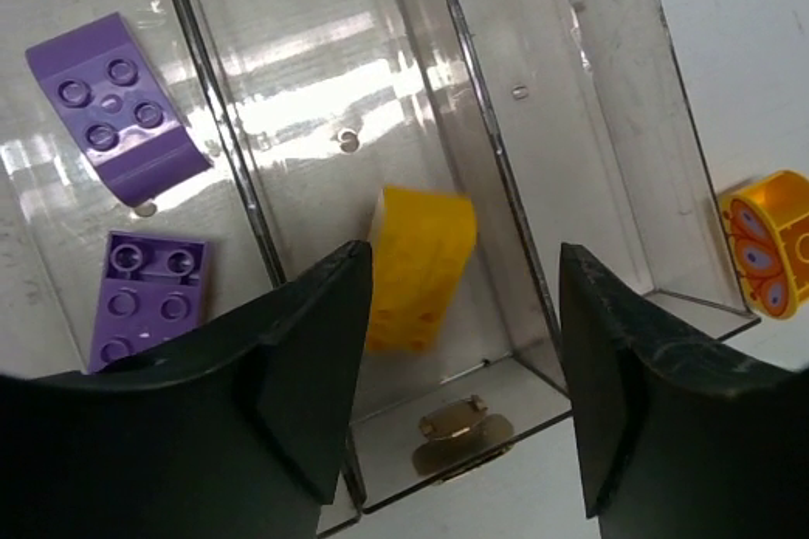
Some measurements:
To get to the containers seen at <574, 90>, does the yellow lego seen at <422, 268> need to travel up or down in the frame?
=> Up.
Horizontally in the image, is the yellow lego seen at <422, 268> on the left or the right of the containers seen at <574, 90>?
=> Left.
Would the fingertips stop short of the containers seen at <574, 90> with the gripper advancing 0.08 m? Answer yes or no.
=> Yes.
